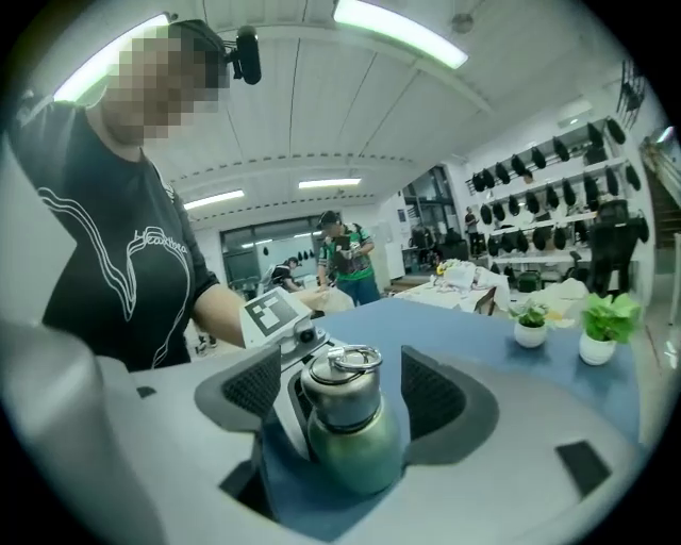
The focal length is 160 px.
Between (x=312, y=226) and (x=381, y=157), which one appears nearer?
(x=381, y=157)

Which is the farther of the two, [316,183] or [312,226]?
[312,226]

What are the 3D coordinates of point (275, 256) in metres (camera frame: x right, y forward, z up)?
(-1.848, 4.428, 0.417)

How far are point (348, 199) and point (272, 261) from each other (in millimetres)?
2863

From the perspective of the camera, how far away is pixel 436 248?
5.05m

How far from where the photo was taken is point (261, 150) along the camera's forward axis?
1930mm

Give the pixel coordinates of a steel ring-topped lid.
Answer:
(343, 390)

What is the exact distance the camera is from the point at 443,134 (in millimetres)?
2044

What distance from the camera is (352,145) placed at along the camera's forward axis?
227.0 centimetres

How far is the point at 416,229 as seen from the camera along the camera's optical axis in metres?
4.93

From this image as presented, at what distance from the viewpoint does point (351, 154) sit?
2.54m

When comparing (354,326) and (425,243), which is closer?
(354,326)

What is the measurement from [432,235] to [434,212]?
90.6cm

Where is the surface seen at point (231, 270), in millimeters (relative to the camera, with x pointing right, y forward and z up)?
(-3047, 4050, -11)

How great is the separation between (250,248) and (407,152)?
451.8 centimetres

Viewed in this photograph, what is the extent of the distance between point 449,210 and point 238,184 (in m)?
6.40

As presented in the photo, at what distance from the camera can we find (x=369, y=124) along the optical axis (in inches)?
71.77

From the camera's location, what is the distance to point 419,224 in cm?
496.2
